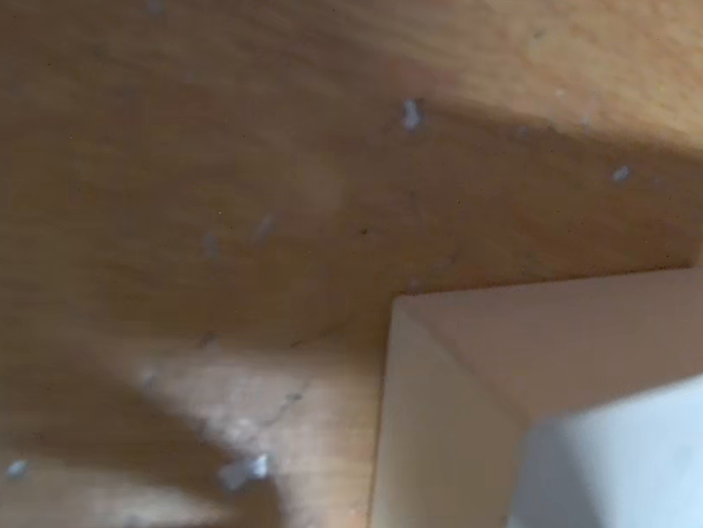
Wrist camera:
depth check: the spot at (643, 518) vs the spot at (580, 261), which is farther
Of the spot at (643, 518) and the spot at (580, 261), the one sitting further away is the spot at (580, 261).
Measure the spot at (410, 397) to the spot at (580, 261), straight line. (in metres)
A string stretched from the spot at (410, 397) to the spot at (580, 261) would measure 0.044 m.
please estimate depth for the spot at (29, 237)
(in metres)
The distance between the camera and the spot at (29, 237) comes out to 0.071 m.
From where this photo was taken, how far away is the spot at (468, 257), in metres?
Seen from the camera, the spot at (468, 257) lies at a depth of 0.097 m.
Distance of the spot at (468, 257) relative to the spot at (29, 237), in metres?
A string stretched from the spot at (29, 237) to the spot at (468, 257) would measure 0.061 m.
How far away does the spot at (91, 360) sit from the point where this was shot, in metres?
Measured from the camera, the spot at (91, 360) is 0.079 m away.
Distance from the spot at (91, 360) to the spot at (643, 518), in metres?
A straight line from the spot at (643, 518) to the spot at (91, 360) would be 0.081 m long.
